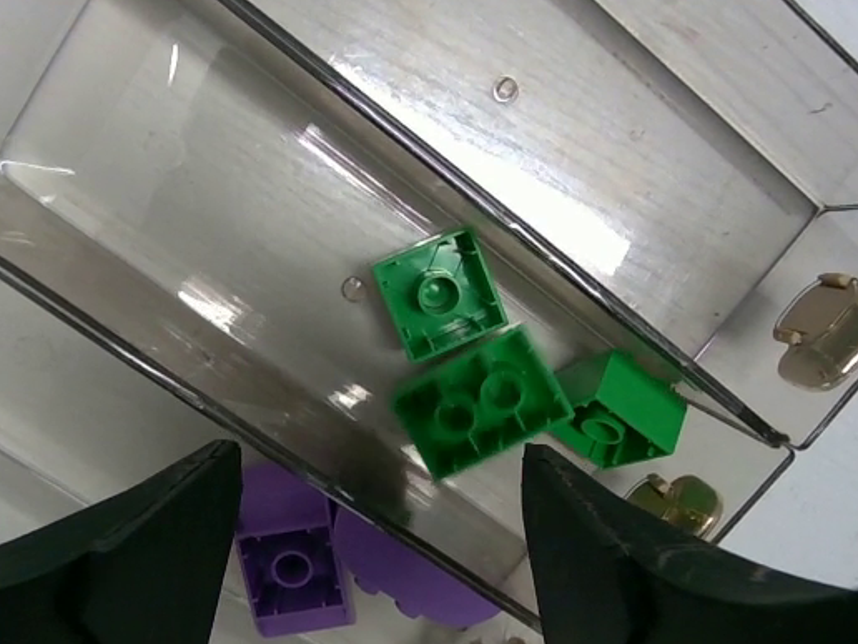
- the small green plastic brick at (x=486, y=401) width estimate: 3.0 centimetres
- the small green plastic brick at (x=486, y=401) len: 4.5 centimetres
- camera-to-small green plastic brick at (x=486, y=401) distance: 18.9 centimetres
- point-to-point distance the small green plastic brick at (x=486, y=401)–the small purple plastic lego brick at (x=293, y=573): 8.7 centimetres
